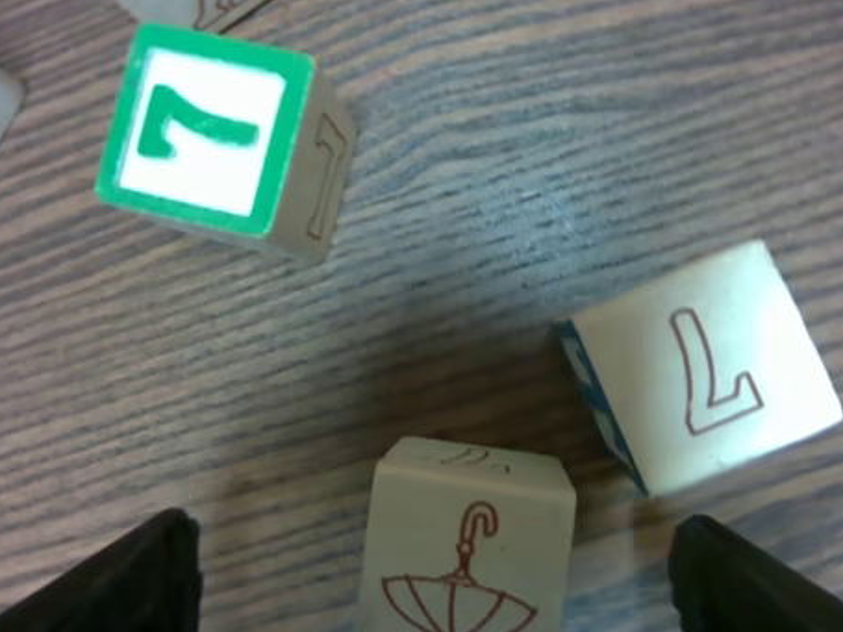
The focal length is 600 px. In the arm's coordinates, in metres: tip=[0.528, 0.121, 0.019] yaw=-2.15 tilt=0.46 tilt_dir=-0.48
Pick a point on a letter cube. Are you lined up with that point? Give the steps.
Letter cube: at (226, 158)
Going straight down, the gripper lands at: (448, 545)
Offset right in the image ≈ -0.033 m
Offset up in the image ≈ 0.060 m
Image right, in the arm's axes = (cos(yaw), sin(yaw)) = (cos(-2.15), sin(-2.15)) = (-0.547, -0.837)
Image up, in the arm's axes = (-sin(yaw), cos(yaw)) = (0.837, -0.547)
Move = offset right · image right + offset up · image up = -0.033 · (-0.547, -0.837) + 0.060 · (0.837, -0.547) = (0.068, -0.005) m
Goal = tip + move = (0.528, 0.121) + (0.068, -0.005) = (0.596, 0.116) m
Distance to move = √(0.068² + (-0.005)²) = 0.068 m
Lined up (within 0.02 m)? 0.068 ≥ 0.02, so no
